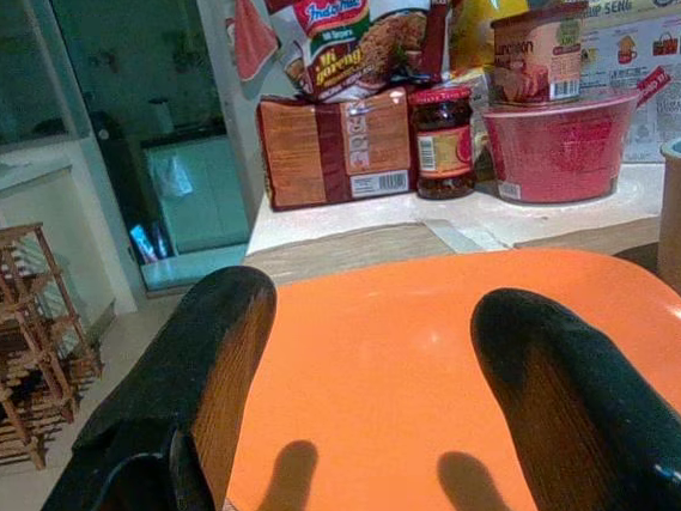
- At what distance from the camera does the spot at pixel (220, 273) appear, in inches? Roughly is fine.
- about 4 inches
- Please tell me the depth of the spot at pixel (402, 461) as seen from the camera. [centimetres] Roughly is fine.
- about 17 centimetres
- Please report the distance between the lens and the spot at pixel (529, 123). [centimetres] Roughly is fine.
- about 41 centimetres
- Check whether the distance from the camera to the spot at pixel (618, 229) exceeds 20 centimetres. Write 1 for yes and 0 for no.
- 1
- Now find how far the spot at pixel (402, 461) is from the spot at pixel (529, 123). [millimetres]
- about 326 millimetres
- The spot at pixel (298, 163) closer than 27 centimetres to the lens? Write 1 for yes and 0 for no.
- 0
